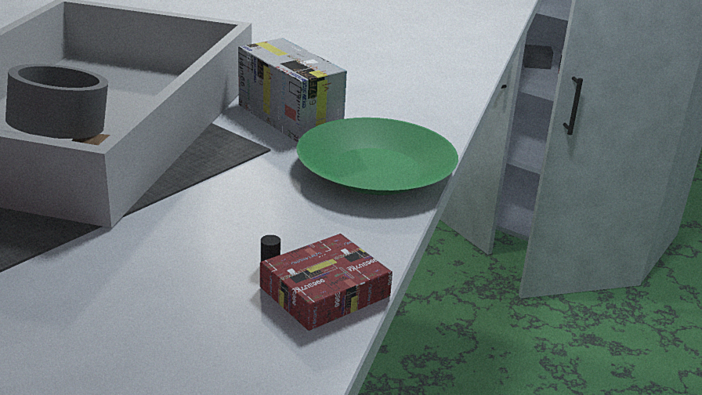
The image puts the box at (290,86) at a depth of 95.2 centimeters.
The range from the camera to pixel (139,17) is 110.0 centimeters.
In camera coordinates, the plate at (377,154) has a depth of 94.8 centimeters.
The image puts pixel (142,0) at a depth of 138.7 centimeters.
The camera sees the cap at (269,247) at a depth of 73.9 centimeters.
